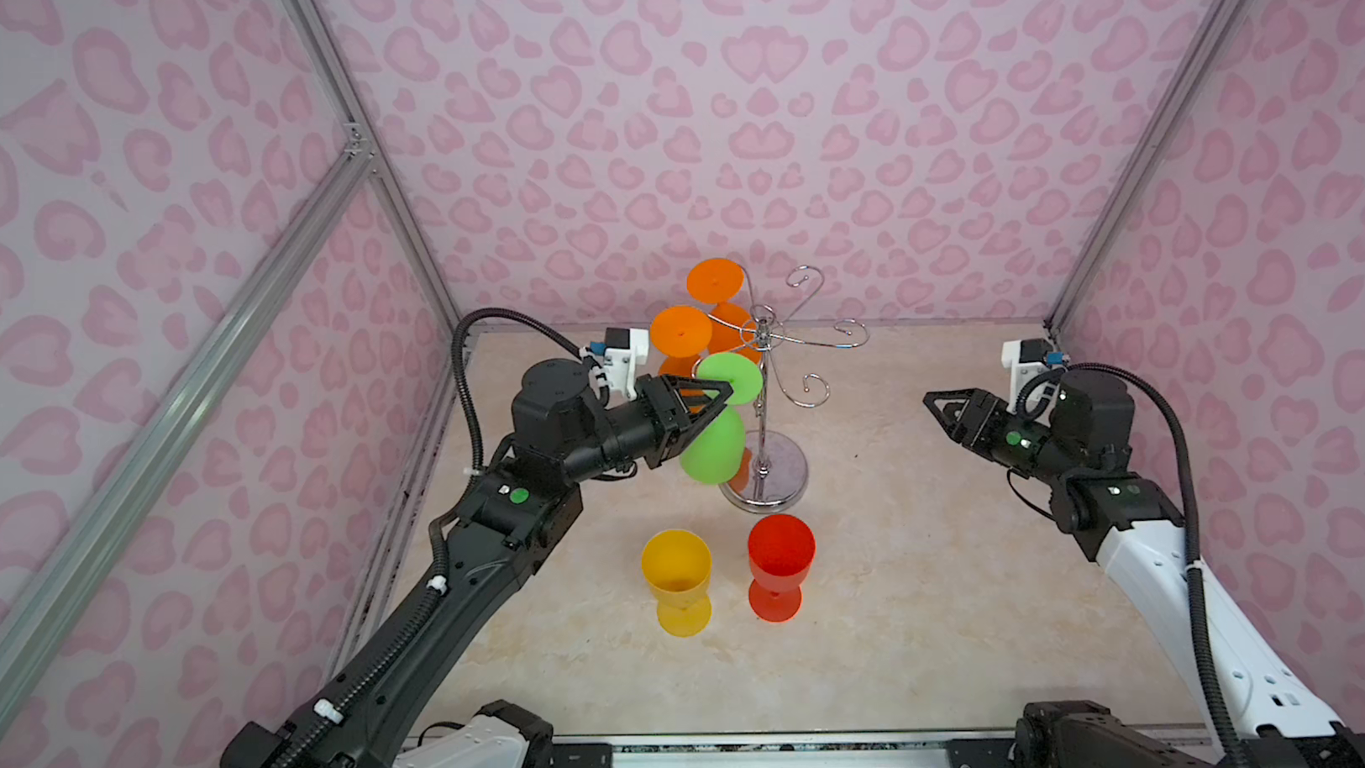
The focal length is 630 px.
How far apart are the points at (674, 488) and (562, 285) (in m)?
0.455
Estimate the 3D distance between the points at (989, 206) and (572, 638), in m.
0.947
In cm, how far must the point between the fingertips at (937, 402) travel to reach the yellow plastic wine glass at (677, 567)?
38.9
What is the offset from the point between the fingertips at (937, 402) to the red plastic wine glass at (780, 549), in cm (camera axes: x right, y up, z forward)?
-19.9, -17.9, -2.8
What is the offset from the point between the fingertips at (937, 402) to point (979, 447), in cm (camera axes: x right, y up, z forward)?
1.4, -4.7, -9.7
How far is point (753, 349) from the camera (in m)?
0.774
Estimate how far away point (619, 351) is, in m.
0.658
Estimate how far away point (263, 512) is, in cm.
76.8
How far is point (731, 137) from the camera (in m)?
0.976
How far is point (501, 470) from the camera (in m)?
0.561
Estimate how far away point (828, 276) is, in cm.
117.7
